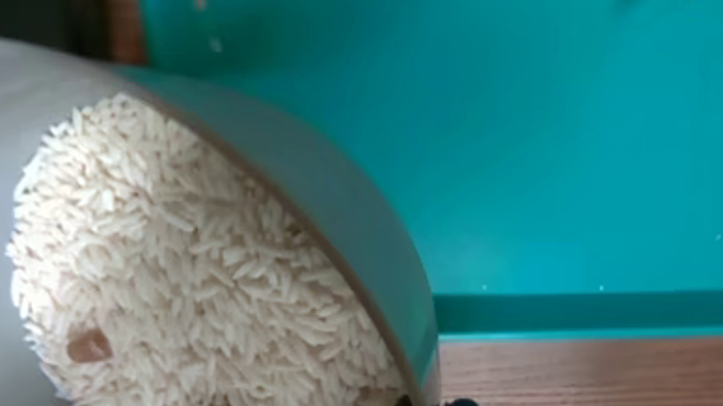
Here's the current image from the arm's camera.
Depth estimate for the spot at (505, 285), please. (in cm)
25.6

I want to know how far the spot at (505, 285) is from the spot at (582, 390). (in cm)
7.0

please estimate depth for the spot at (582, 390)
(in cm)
27.4

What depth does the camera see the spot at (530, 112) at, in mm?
229

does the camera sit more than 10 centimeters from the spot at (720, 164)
yep

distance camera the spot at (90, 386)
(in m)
0.146

